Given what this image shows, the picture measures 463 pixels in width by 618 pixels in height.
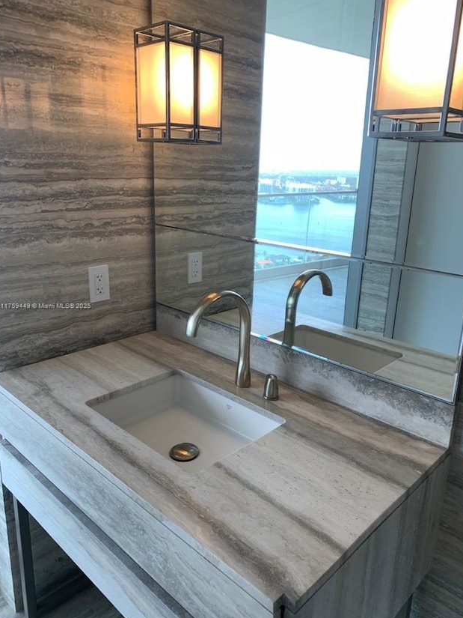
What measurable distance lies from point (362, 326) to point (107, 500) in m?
0.75

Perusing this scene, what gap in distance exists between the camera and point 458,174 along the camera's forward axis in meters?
1.05

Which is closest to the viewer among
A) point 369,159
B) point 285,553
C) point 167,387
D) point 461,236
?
point 285,553

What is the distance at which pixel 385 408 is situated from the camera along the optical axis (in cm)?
121

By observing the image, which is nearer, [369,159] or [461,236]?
[461,236]

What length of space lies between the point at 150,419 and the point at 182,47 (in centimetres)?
111

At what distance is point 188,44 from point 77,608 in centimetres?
194

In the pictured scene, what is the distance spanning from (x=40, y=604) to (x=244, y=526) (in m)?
1.27

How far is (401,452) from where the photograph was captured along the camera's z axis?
1.11m

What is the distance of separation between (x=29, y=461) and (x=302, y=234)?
1.04 m

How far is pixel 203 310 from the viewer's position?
1212 millimetres

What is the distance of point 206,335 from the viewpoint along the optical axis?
1.67 metres

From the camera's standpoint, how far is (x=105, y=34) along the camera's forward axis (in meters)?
1.51

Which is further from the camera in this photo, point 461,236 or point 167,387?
point 167,387

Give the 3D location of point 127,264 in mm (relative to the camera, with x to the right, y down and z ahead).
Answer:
(-377, -160, 1757)

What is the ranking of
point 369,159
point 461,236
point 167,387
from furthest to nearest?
point 167,387 > point 369,159 > point 461,236

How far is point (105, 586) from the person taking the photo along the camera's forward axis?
113cm

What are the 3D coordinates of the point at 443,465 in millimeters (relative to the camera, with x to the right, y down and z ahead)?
(487, 359, 1110)

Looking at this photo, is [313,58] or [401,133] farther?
[313,58]

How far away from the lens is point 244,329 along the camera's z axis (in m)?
1.37

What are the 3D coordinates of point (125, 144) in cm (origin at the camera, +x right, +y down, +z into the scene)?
(-36, -55, 164)

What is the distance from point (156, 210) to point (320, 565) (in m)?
1.32

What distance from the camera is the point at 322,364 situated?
1.33 meters
